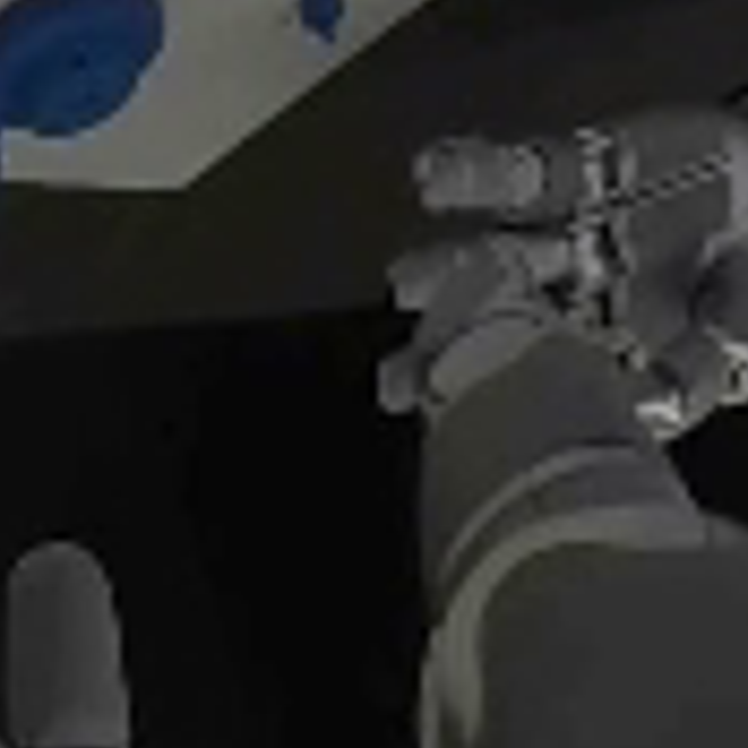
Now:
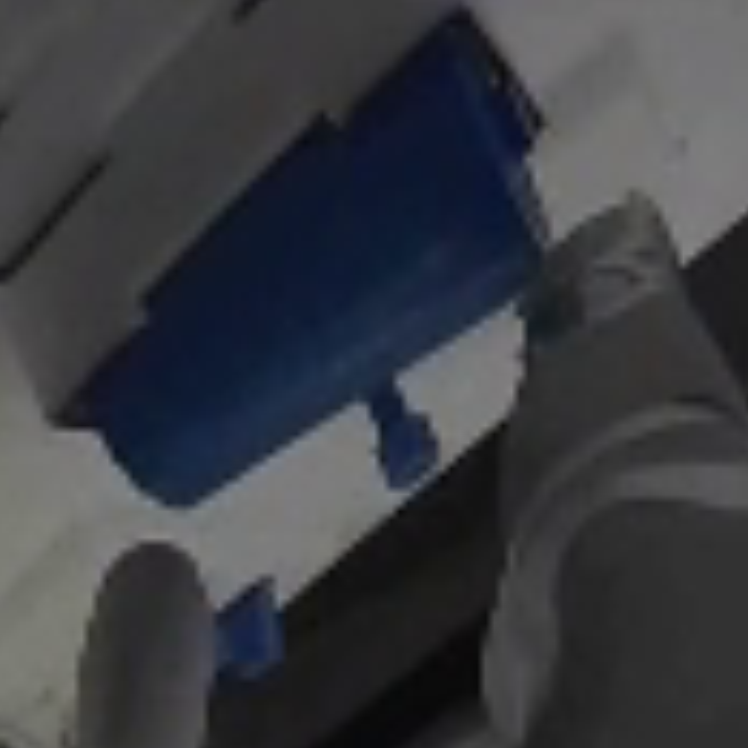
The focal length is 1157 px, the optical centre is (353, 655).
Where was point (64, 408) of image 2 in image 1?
out of view
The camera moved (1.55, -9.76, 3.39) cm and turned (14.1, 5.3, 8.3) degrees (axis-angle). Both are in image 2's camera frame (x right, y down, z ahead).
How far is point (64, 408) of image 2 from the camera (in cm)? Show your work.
In image 1: out of view, so can't triangulate
Estimated depth ≈ 14.5 cm
